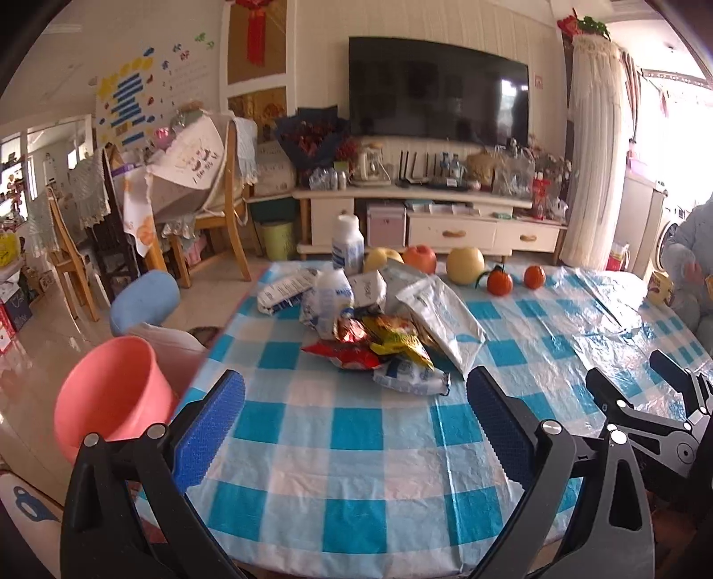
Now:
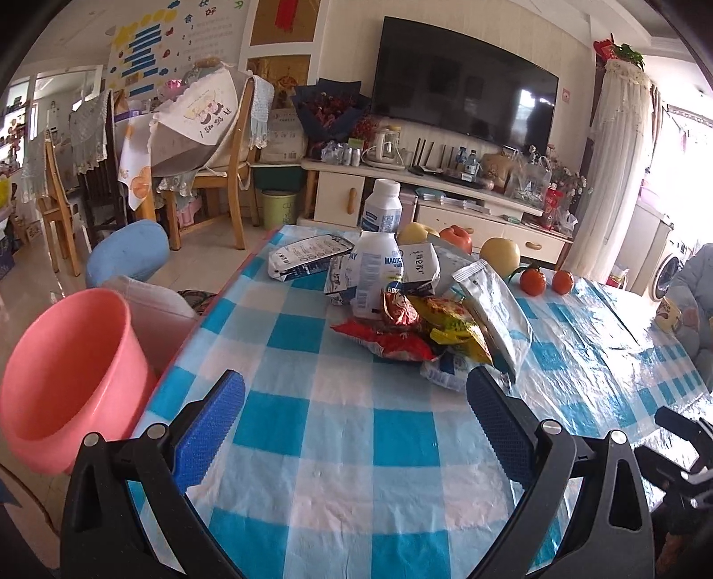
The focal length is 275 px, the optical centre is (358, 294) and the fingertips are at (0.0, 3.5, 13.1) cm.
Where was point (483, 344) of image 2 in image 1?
[421, 351]
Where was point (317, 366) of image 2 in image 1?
[293, 379]
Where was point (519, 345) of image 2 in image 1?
[467, 347]
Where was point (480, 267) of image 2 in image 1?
[427, 283]
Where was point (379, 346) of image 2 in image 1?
[339, 360]
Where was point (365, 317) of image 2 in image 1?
[327, 338]
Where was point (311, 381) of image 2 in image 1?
[288, 390]
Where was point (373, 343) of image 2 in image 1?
[334, 358]
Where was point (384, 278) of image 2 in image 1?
[338, 306]
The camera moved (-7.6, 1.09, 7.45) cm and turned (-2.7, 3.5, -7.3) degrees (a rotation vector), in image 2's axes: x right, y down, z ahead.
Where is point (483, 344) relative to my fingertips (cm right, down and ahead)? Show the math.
In image 1: (421, 351)
Lens distortion: too large to triangulate
Depth by eye ≈ 24.3 cm
Right of the camera ≈ 12.1 cm
Down from the camera ≈ 4.8 cm
From the fingertips = (right, down, depth) - fingertips = (12.1, 4.8, 24.3) - (0.0, 3.5, 13.1) = (12.1, 1.3, 11.2) cm
Between the fingers? no
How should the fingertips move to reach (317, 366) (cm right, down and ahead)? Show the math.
In image 1: (293, 379)
Lens distortion: too large to triangulate
Depth by eye ≈ 26.1 cm
Right of the camera ≈ -4.0 cm
Down from the camera ≈ 7.0 cm
From the fingertips = (right, down, depth) - fingertips = (-4.0, 7.0, 26.1) - (0.0, 3.5, 13.1) = (-4.0, 3.5, 13.0) cm
Between the fingers? no
